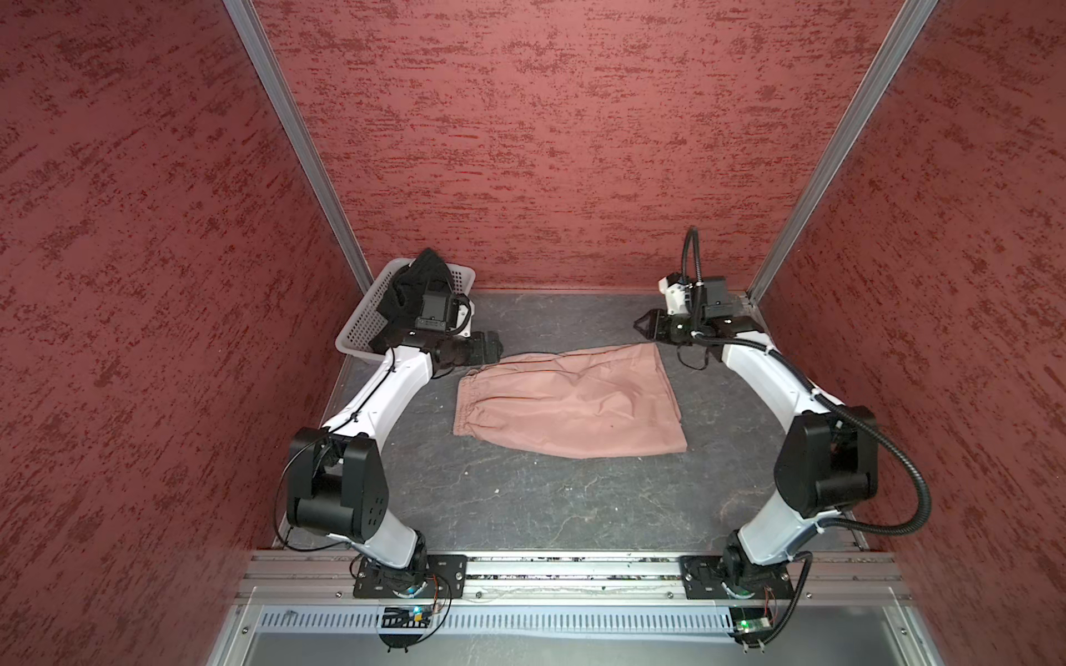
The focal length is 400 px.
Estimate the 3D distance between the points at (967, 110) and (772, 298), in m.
0.615
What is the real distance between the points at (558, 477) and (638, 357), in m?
0.368
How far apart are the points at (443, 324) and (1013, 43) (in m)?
0.955
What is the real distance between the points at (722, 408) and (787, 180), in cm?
58.3
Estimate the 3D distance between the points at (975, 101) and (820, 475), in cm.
66.3
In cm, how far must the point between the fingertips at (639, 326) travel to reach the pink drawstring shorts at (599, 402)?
20.0
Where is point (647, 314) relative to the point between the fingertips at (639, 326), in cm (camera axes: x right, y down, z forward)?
0.2, -2.4, -6.9
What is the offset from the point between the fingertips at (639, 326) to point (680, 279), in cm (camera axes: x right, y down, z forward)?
6.4, -9.5, -9.0
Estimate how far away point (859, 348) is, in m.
0.869
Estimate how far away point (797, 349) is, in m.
1.088
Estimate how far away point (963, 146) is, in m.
0.653
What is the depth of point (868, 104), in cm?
83.0
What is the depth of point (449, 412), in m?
0.974
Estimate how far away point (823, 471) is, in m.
0.474
